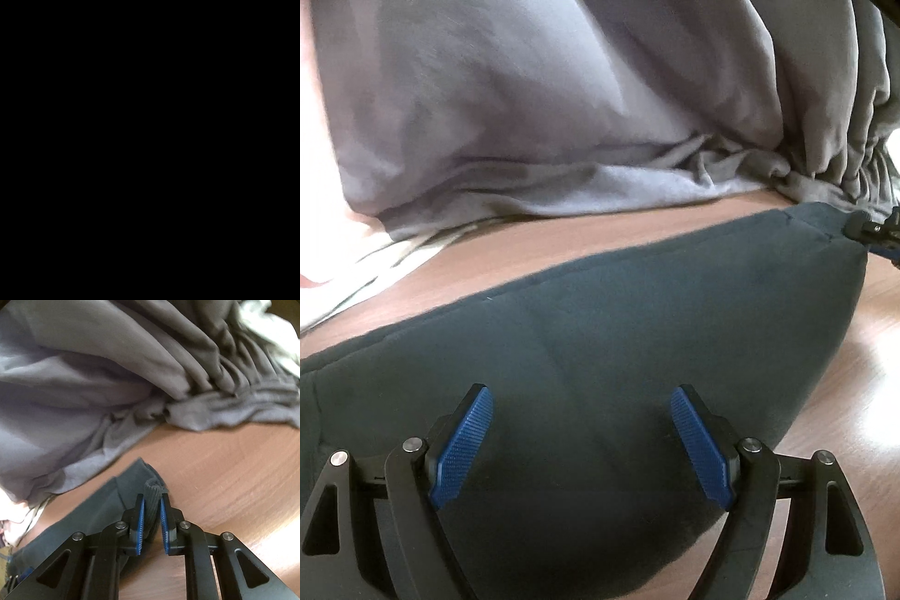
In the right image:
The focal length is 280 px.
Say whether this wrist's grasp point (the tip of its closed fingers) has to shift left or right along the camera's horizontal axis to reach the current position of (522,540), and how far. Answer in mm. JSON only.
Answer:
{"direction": "left", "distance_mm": 22}

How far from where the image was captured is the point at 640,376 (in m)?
0.139

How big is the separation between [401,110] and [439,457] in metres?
0.232

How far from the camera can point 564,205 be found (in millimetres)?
284

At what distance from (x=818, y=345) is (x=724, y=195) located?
8.66 inches

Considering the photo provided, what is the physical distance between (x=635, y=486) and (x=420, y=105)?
269mm

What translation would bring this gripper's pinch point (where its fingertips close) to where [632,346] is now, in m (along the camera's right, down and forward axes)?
(0.026, -0.016, 0.023)

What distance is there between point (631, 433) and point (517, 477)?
55mm

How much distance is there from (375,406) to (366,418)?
0.43 inches

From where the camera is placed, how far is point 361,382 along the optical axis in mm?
126

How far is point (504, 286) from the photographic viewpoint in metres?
0.176

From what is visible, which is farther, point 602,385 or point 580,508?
point 602,385

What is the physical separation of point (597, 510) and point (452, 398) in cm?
9.0

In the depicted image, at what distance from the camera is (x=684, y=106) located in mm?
261

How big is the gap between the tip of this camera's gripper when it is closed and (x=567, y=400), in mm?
10

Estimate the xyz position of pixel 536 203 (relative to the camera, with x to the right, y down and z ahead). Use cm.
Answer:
(-6.5, -10.1, 28.0)

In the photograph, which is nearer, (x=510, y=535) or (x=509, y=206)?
(x=510, y=535)

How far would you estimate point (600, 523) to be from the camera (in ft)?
0.293

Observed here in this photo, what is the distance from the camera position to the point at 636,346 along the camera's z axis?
5.95 inches

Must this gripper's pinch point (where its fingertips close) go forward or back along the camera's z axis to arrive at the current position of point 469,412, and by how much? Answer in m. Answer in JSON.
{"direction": "back", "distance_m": 0.043}

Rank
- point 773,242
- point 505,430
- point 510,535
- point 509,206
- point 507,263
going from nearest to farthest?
point 510,535
point 505,430
point 773,242
point 507,263
point 509,206

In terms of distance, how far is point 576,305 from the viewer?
168 millimetres

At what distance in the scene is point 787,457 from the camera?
6.5 cm

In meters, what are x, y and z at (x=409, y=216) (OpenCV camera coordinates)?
(-0.203, -0.094, 0.248)

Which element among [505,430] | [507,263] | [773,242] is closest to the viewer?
[505,430]

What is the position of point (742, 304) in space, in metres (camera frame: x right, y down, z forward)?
(0.090, 0.002, 0.164)

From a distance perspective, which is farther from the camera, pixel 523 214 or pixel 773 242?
pixel 523 214
